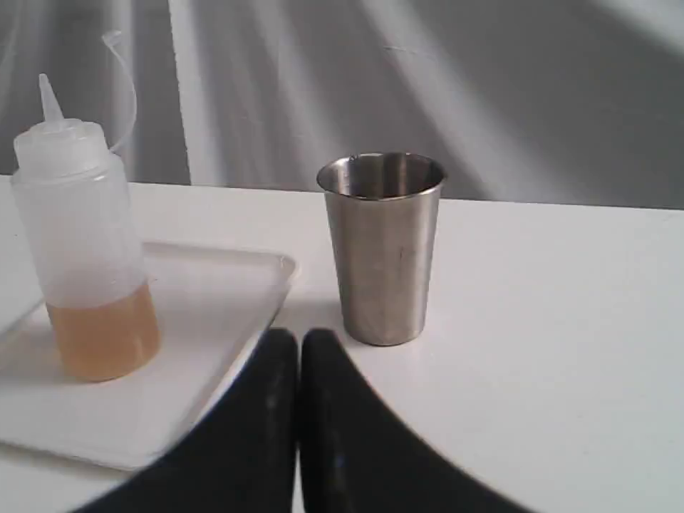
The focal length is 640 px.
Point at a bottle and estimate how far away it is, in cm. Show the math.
Location: (68, 182)
Edges: (27, 239), (130, 213)
Span in pixels = √((130 - 27)² + (239 - 213)²) = 106 px
Physical span ≈ 6.7 cm
Depth = focal length × physical span / span in pixels = 640 × 6.7 / 106 = 40.5 cm
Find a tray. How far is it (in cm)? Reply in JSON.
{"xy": [11, 401], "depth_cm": 43.2}
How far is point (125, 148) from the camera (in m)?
1.439
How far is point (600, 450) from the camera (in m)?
0.371
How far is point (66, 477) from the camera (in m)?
0.369
